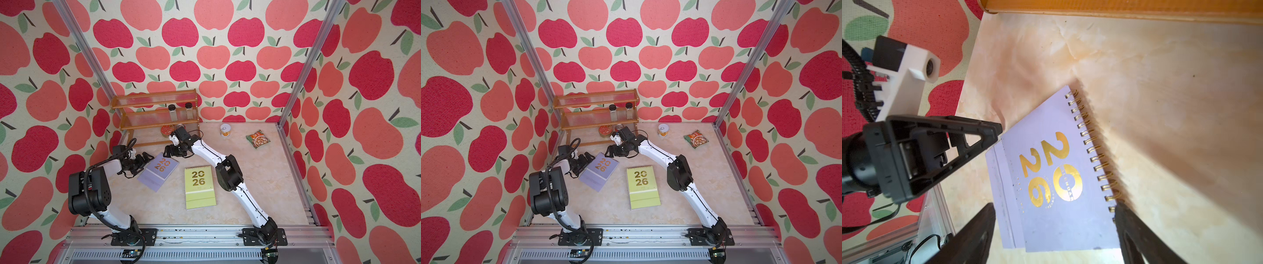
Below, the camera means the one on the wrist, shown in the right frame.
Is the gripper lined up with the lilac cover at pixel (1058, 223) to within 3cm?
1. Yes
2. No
2.
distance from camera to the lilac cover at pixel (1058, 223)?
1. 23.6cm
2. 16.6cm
2.
